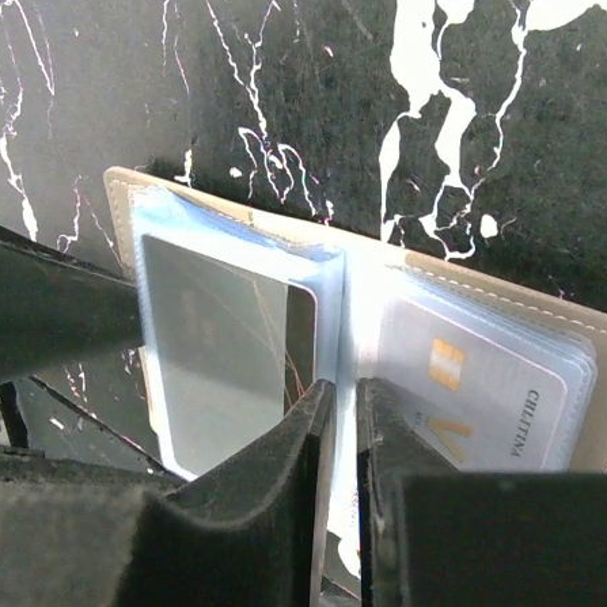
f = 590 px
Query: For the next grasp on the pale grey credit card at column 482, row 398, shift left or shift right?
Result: It's right for the pale grey credit card at column 482, row 398.
